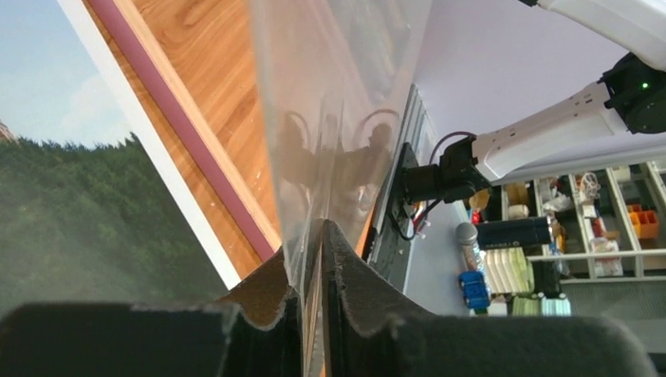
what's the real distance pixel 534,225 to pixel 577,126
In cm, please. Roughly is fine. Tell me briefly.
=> roughly 49 cm
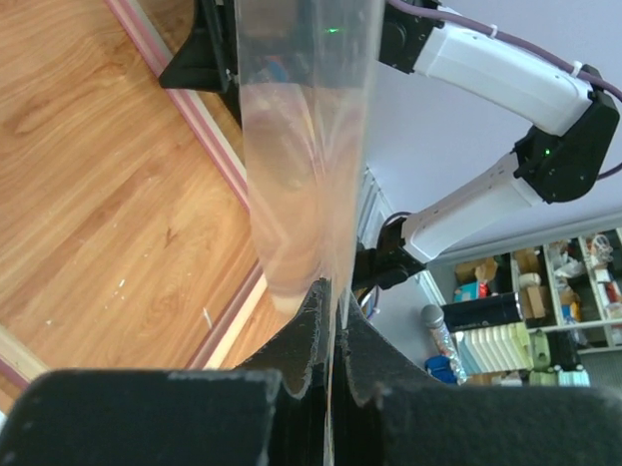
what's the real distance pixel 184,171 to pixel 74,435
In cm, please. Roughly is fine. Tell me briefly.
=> roughly 49 cm
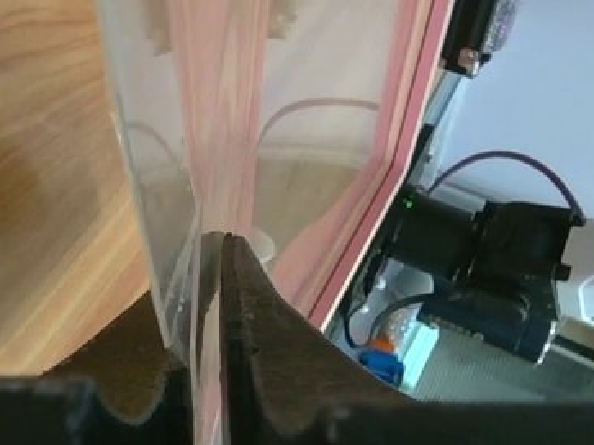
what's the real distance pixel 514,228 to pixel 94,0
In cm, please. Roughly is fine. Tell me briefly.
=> roughly 51 cm
